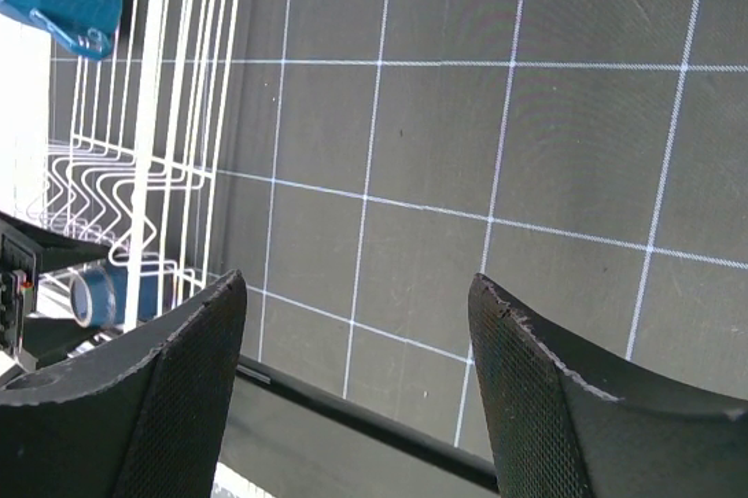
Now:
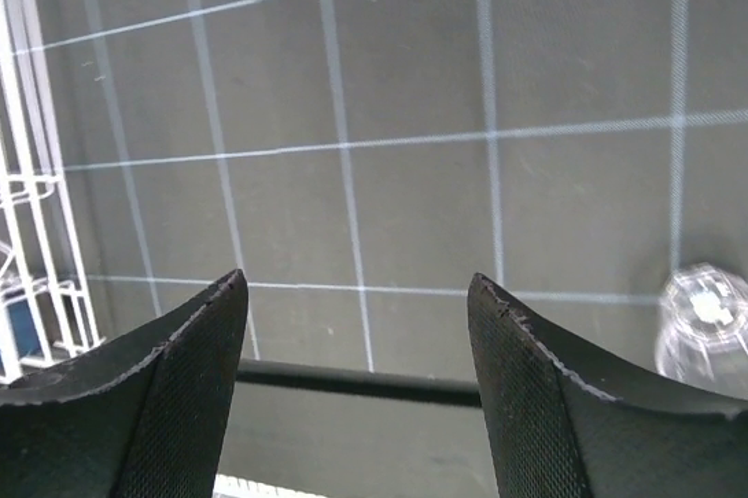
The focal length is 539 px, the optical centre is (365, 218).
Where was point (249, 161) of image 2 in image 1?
[390, 209]
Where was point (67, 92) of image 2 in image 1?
[241, 105]
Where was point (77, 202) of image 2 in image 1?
[219, 202]
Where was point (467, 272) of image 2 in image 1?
hidden
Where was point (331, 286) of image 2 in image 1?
[438, 349]
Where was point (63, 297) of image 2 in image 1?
[185, 282]
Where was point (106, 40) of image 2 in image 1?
[287, 67]
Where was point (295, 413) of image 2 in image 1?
[366, 462]
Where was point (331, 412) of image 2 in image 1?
[402, 473]
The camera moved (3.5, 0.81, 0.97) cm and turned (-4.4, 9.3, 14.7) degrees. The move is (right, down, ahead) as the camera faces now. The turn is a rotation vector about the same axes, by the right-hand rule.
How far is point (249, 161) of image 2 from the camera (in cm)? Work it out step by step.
In image 1: (390, 209)
Lens distortion: small
Without the rotation = (390, 209) rotated by (4.4, -9.3, -14.7) degrees = (295, 173)
Shift in x = 295 − 249 = 46 px
Pixels from centre = 295 − 365 = -70 px
Depth = (focal length × move right − pixels from centre × move ahead) ÷ shift = (539 × 3.5 − (-70) × 0.97) ÷ 46 = (1886.5 − (-67.9)) ÷ 46 = 1954.4 ÷ 46 = 42.5 cm
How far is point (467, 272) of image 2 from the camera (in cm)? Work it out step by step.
In image 1: hidden, so can't triangulate
Depth ≈ 37.4 cm
